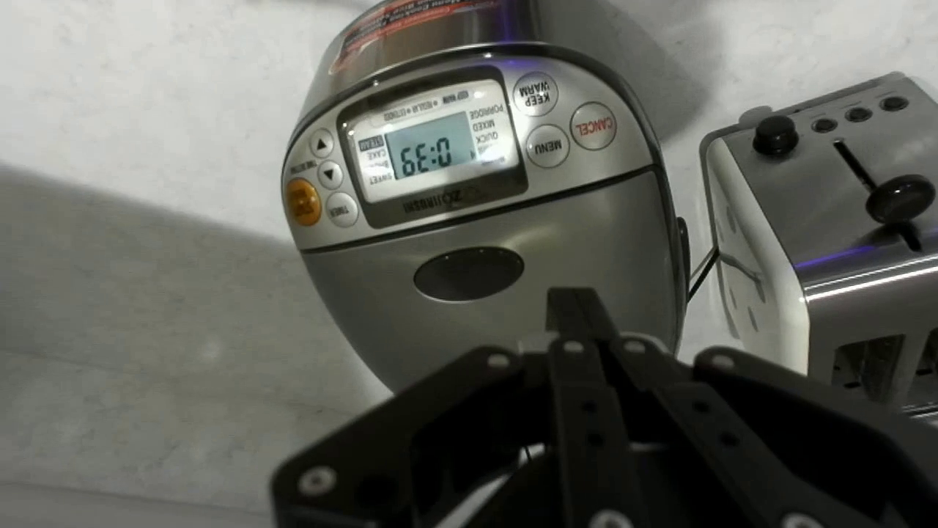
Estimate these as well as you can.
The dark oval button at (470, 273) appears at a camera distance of 0.281 m.
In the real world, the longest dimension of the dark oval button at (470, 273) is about 0.060 m.
